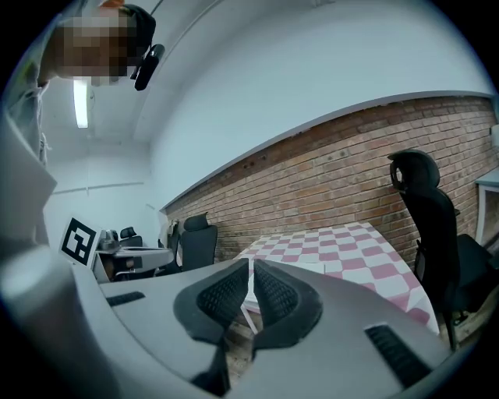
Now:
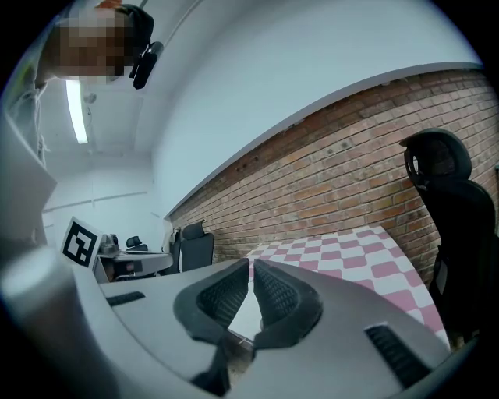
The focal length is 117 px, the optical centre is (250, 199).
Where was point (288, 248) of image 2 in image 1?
[289, 239]
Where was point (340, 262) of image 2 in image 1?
[336, 247]
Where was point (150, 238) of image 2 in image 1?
[145, 229]
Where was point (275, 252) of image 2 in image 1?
[278, 242]
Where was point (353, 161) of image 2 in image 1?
[348, 168]
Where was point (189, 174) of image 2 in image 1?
[194, 167]
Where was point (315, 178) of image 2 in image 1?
[315, 179]
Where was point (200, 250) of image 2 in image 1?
[202, 242]
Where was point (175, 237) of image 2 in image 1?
[173, 229]
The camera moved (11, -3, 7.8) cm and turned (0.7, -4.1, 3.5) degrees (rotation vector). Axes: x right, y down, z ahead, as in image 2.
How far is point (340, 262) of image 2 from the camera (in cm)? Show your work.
Same point in image 1: (336, 247)
Lens distortion: too large to triangulate
Depth: about 34.7 cm
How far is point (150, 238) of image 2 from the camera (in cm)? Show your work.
Same point in image 1: (145, 229)
Lens distortion: too large to triangulate
Depth: about 200.4 cm
